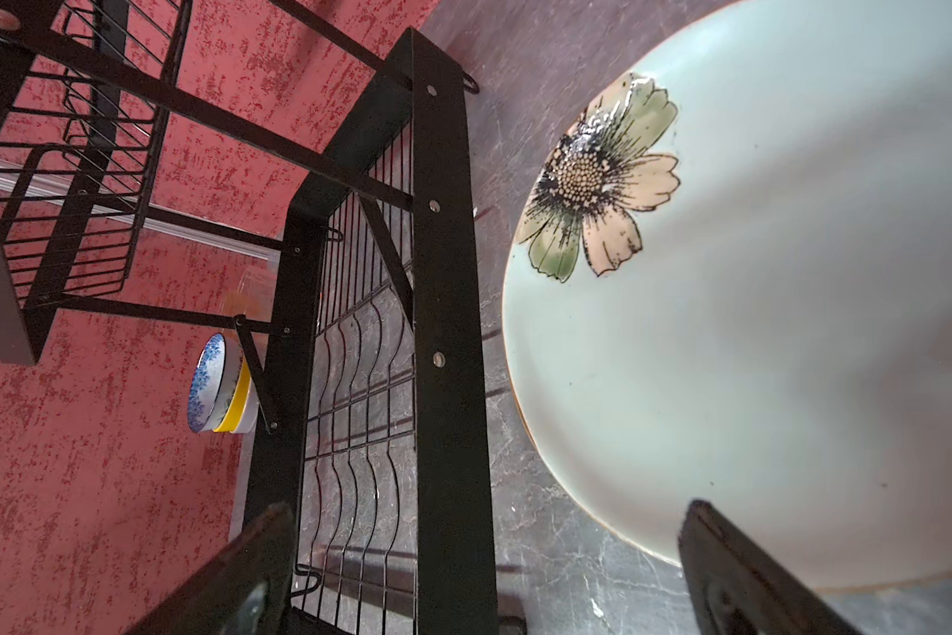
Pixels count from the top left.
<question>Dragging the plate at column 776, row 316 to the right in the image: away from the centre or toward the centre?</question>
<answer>away from the centre</answer>
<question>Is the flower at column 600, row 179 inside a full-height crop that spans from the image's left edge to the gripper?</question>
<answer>no</answer>
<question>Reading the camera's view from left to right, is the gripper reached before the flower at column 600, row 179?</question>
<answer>yes</answer>
